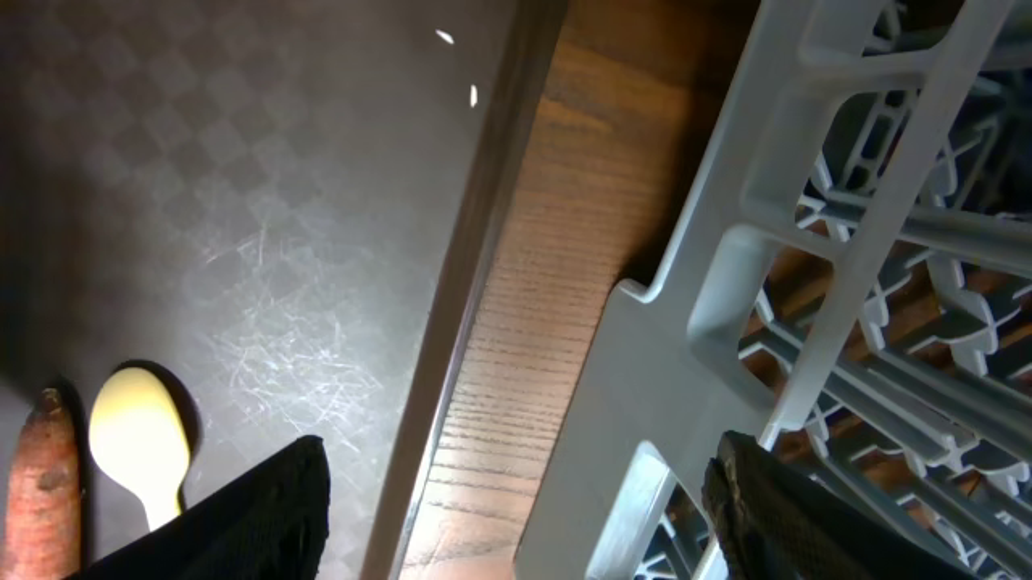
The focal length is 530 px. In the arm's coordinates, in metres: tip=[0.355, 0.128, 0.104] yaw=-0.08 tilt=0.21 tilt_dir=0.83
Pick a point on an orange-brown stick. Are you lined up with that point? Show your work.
Orange-brown stick: pixel (44, 509)
Spot straight below the gripper: (475, 302)
Gap right in the picture ≈ -0.159 m
Gap up in the picture ≈ -0.071 m
Picture right, in the arm's axes = (cos(yaw), sin(yaw)) = (cos(-0.08), sin(-0.08)) = (0.997, -0.080)
Picture up, in the arm's axes = (-sin(yaw), cos(yaw)) = (0.080, 0.997)
Move = gap right × picture right + gap up × picture up = -0.159 × (0.997, -0.080) + (-0.071) × (0.080, 0.997) = (-0.164, -0.058) m
Goal = tip + move = (0.355, 0.128) + (-0.164, -0.058) = (0.191, 0.070) m
Length of the move = √((-0.164)² + (-0.058)²) = 0.174 m
Lined up (within 0.02 m)? 0.174 ≥ 0.02, so no
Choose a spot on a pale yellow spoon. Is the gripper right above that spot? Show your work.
Pale yellow spoon: pixel (137, 437)
Spot straight below the gripper: (475, 302)
Gap right in the picture ≈ -0.129 m
Gap up in the picture ≈ -0.048 m
Picture right, in the arm's axes = (cos(yaw), sin(yaw)) = (cos(-0.08), sin(-0.08)) = (0.997, -0.080)
Picture up, in the arm's axes = (-sin(yaw), cos(yaw)) = (0.080, 0.997)
Move = gap right × picture right + gap up × picture up = -0.129 × (0.997, -0.080) + (-0.048) × (0.080, 0.997) = (-0.132, -0.038) m
Goal = tip + move = (0.355, 0.128) + (-0.132, -0.038) = (0.223, 0.090) m
Length of the move = √((-0.132)² + (-0.038)²) = 0.137 m
Lined up (within 0.02 m)? 0.137 ≥ 0.02, so no
